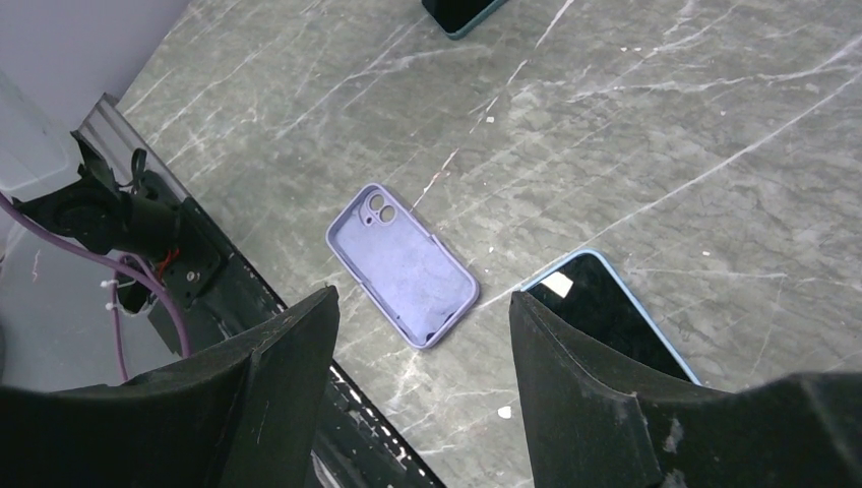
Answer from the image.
How far do I shift left or right to line up with the phone at (581, 290)? [cm] A rough figure will do. Don't use digits.
Answer:
Right eleven centimetres.
How big is the sideways gap from the hand to the lilac case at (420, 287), and which way? [cm] A rough figure will do. Don't use digits.
Answer:
Left one centimetre.
Would the hand remain short of the phone at (581, 290) following a 4.1 centimetres forward move along its axis? Reply YES or NO.
Answer:
YES.
How far away along the pointing direction is the lilac case from the gripper fingertips? [cm] A rough figure will do. Don't use digits.
Answer:
Thirteen centimetres.
